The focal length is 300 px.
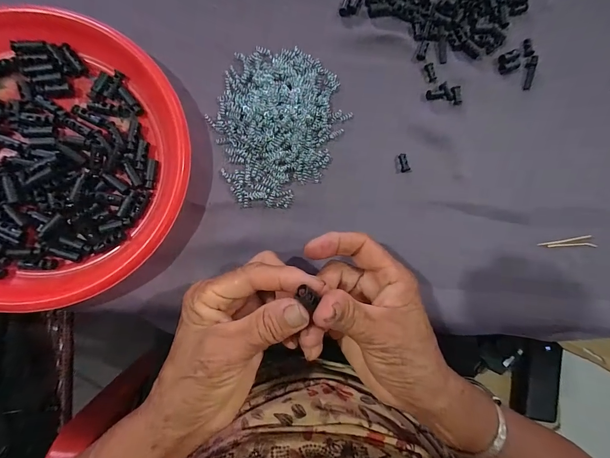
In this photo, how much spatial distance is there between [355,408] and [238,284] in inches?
7.28

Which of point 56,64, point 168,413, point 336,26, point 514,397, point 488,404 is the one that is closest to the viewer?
point 168,413

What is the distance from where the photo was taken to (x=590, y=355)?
50.5 centimetres

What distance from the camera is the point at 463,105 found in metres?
0.30

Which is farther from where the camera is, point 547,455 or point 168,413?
point 547,455

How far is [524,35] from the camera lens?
11.95 inches

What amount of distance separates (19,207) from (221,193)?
0.505 feet

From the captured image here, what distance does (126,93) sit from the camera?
0.841 feet

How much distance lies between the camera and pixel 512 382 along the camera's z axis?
61.3 centimetres

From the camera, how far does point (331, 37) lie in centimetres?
28.8

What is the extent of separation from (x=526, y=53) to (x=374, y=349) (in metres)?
0.33

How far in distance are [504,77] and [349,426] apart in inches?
14.26

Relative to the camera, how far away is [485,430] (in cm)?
21.5

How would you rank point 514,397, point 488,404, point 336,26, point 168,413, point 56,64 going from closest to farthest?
point 168,413 < point 488,404 < point 56,64 < point 336,26 < point 514,397

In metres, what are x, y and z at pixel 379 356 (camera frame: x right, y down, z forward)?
(0.046, 0.079, 0.187)

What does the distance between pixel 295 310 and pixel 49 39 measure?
0.966ft

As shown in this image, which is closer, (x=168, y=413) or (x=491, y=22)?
(x=168, y=413)

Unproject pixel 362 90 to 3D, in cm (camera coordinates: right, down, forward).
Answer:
(5.5, -13.3, 28.9)

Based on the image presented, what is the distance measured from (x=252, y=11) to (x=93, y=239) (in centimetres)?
24.8

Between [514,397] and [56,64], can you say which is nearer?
[56,64]

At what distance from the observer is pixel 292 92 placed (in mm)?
269

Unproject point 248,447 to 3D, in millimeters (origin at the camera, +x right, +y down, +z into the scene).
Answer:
(-43, 166, 230)

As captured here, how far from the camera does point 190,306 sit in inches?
7.44
